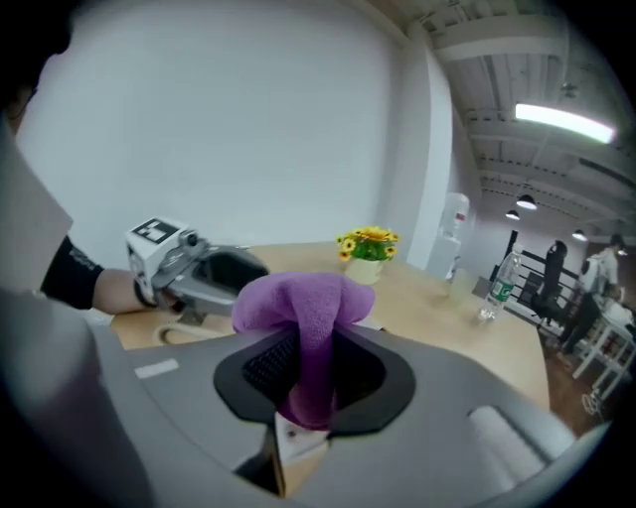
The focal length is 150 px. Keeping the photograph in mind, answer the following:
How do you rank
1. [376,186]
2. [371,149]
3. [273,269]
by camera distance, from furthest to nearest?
[376,186], [371,149], [273,269]

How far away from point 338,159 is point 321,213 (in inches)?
12.62

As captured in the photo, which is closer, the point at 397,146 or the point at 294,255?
the point at 294,255

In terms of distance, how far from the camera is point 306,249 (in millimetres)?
699

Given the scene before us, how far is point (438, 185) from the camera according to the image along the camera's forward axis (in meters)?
0.94

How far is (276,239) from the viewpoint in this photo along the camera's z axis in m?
0.73

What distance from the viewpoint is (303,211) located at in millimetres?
757

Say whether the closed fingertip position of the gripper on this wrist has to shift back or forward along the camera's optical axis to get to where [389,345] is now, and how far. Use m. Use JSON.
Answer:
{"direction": "back", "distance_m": 0.040}

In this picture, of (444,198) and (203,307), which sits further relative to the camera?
(444,198)

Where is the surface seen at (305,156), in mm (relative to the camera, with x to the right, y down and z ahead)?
(-65, -461, 660)

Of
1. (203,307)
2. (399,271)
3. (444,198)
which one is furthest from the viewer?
(444,198)

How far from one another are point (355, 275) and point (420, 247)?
0.93 meters

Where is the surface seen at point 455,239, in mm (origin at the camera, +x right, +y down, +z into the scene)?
(1387, -110, 1209)

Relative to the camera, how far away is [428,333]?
0.26 m

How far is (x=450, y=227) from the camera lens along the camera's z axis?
49.11 inches

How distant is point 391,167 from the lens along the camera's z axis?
955mm

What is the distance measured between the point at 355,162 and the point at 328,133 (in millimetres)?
233

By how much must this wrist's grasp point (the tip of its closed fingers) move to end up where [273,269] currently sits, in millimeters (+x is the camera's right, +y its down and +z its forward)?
(-141, 9, 372)

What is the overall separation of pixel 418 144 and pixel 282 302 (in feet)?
4.14

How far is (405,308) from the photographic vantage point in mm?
345

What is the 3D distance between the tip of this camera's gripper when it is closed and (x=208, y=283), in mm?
124

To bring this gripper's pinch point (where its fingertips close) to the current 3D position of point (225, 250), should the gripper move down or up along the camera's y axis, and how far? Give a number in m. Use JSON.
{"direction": "up", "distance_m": 0.053}

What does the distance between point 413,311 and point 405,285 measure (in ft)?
0.46

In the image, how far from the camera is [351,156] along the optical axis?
2.549ft

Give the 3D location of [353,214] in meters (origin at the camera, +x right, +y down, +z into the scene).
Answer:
(0.219, -0.228, 0.928)

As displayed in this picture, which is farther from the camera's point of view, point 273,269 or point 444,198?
point 444,198

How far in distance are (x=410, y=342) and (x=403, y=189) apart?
3.789 ft
